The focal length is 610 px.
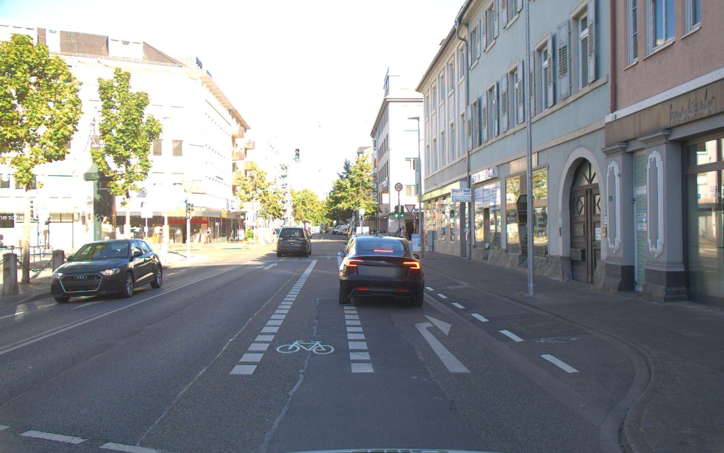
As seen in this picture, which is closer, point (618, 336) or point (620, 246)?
point (618, 336)

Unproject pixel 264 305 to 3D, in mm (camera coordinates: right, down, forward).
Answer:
(-2211, 1680, 12950)

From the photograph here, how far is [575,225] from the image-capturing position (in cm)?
1755

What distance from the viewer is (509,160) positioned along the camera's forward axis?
2289 cm

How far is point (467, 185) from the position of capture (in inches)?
1165

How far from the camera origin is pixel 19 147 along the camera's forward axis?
19.1m

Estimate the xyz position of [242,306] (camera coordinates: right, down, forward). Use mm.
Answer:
(-2628, 1669, 12759)

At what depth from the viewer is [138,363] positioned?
725 centimetres

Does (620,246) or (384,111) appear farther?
(384,111)

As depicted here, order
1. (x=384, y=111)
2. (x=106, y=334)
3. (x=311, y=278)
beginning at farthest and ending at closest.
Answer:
(x=384, y=111), (x=311, y=278), (x=106, y=334)

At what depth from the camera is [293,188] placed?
65.8 meters

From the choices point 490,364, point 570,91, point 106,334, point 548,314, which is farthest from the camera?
point 570,91

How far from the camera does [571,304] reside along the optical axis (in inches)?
472

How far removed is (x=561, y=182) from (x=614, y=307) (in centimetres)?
717

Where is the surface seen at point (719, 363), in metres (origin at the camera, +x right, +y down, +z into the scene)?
(3.89, 1.48, 6.73)

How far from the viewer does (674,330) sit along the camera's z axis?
8.75 meters

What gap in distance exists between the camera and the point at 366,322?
10.7 m

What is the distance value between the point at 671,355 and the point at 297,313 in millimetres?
6746

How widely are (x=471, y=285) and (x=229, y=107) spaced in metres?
62.7

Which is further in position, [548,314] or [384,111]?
[384,111]

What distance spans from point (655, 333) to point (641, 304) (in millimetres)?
2966

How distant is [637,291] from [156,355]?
1033 centimetres

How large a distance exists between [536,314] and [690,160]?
4326mm
